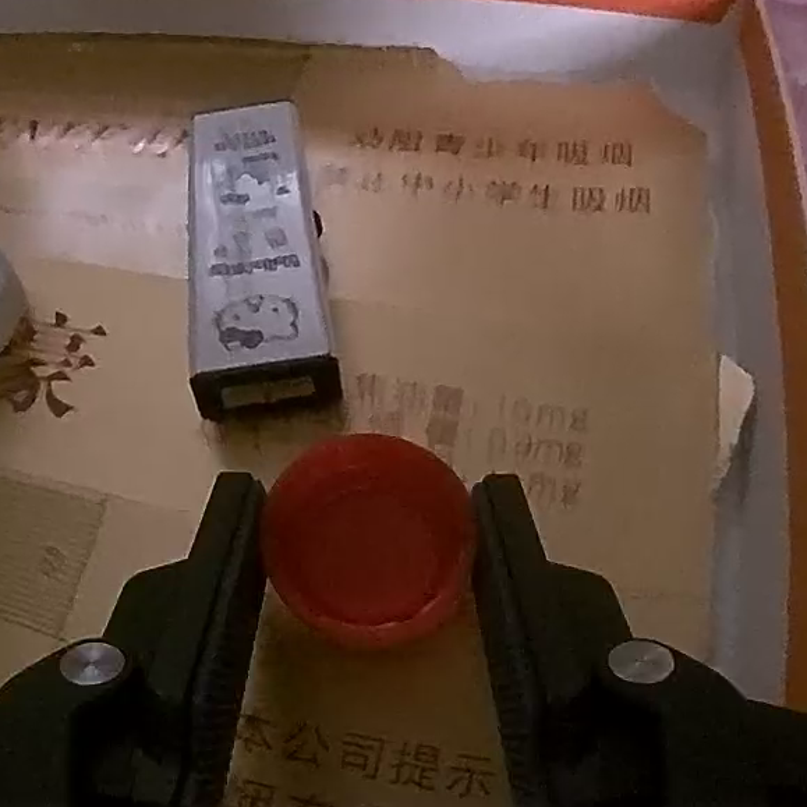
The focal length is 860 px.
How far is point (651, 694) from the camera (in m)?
0.072
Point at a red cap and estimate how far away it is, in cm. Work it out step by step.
Position in the image: (367, 556)
Endpoints: (367, 432), (367, 650)
Apparent size = 650 − 432 = 218 px
True size ≈ 3.1 cm
Depth = focal length × true size ÷ apparent size = 860 × 3.1 ÷ 218 = 12.2 cm
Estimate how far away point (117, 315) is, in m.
0.166
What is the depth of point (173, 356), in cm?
15.9
